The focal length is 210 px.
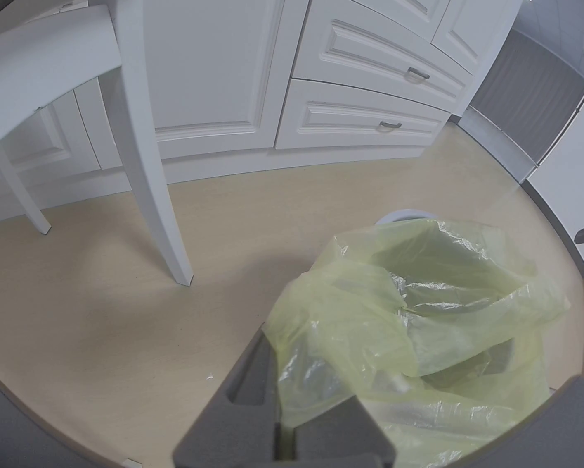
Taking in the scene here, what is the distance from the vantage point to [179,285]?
35.4 cm

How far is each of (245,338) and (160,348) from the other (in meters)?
0.14

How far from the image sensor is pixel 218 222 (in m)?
0.45

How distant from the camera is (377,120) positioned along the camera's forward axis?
1.874 feet

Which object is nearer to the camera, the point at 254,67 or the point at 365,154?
the point at 254,67

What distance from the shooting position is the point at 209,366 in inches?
11.69

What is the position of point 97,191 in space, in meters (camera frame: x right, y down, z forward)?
(-0.450, -0.088, 0.376)

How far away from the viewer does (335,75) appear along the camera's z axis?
39.5 centimetres

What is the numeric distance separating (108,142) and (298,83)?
0.40m

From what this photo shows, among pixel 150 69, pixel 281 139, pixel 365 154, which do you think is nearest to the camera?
pixel 150 69

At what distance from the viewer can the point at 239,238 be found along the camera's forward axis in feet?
1.45

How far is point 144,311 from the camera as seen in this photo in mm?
310

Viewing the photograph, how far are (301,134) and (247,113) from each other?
15.9cm

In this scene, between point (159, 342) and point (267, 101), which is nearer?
point (159, 342)

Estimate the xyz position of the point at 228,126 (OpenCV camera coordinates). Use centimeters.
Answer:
(-13.4, -22.5, 40.3)

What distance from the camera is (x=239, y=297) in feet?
1.22

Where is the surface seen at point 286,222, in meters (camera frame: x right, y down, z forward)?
(-0.012, -0.026, 0.494)

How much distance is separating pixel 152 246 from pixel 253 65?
0.40m

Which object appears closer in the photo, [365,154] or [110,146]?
[110,146]

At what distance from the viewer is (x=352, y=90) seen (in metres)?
0.45

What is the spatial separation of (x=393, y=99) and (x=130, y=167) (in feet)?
2.19

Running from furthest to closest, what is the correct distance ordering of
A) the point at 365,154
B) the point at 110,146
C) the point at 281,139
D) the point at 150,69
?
the point at 365,154
the point at 281,139
the point at 110,146
the point at 150,69

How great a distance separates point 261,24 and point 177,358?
56.2cm
